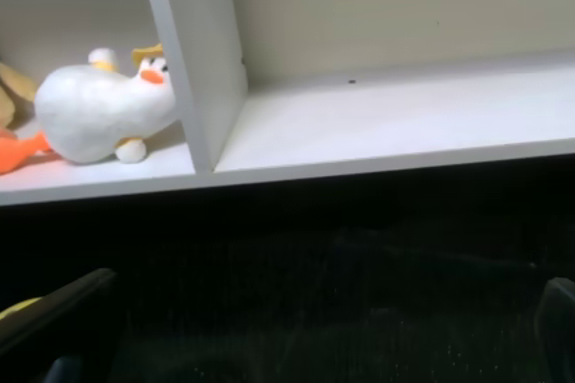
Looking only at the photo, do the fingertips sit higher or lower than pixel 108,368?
higher
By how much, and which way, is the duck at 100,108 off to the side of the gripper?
17.2 cm to the left
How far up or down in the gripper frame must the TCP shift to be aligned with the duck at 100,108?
5.2 cm down
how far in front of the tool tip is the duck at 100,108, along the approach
21.6 cm
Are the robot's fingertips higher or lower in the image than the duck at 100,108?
lower
